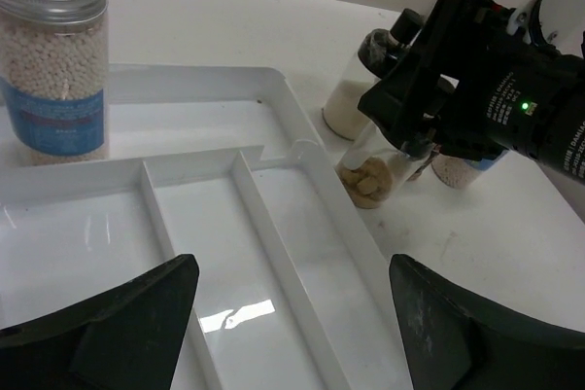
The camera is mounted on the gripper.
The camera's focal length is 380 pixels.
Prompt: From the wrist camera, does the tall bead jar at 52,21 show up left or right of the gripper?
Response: left

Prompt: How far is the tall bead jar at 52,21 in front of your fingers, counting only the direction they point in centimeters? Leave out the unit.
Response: 10.9

